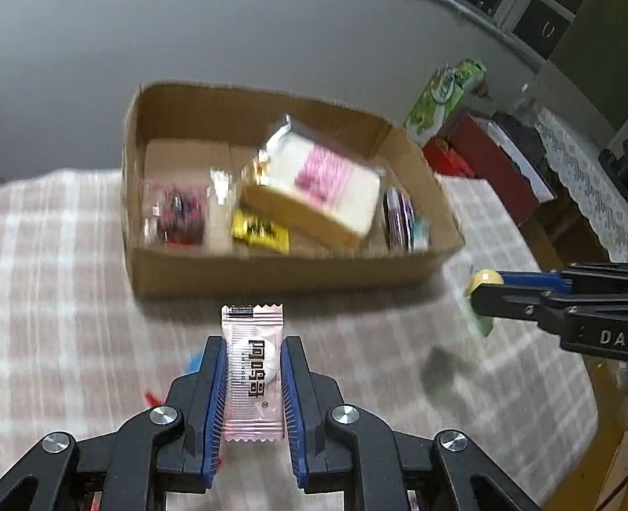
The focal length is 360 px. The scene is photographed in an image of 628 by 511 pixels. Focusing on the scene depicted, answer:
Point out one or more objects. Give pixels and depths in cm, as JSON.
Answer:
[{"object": "flat pink packet", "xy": [253, 373], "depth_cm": 11.6}]

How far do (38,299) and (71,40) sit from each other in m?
0.535

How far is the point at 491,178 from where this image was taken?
83.5cm

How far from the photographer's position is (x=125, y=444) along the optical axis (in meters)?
0.061

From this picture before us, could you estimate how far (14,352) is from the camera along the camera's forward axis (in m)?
0.156

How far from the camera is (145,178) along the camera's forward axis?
0.863ft

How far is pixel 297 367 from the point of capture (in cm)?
10.3

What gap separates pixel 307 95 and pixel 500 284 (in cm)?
71.8

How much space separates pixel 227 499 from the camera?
0.546ft

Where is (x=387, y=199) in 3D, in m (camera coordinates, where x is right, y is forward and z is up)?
(0.068, 0.321, 0.051)

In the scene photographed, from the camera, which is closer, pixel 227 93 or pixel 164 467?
pixel 164 467

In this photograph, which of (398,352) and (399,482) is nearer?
(399,482)

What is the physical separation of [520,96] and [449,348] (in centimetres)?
119.5

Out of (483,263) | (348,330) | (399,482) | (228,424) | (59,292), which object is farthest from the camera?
(483,263)

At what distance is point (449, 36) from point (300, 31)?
1.373 feet

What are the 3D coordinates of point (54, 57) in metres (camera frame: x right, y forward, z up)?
(-0.447, 0.436, 0.364)

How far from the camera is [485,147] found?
32.37 inches

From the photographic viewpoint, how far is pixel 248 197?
0.896 feet
